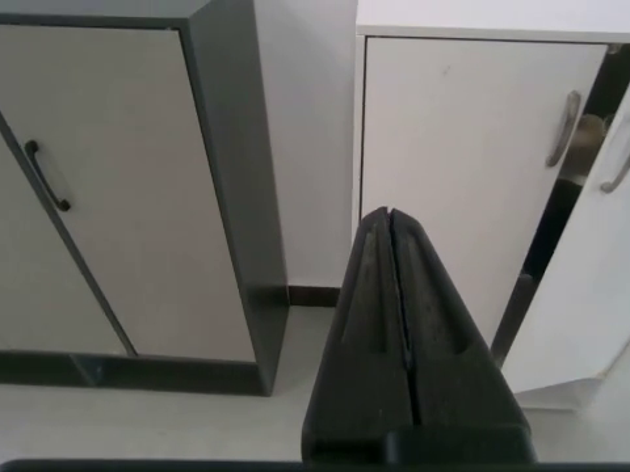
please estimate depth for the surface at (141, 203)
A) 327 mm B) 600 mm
B)
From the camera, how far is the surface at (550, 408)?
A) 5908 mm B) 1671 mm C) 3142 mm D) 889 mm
D)
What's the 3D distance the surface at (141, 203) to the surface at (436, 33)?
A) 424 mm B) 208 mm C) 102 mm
A)
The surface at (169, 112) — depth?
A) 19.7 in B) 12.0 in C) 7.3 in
A)
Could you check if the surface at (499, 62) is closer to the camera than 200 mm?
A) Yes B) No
B)
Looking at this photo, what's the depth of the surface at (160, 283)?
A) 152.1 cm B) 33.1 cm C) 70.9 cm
C)
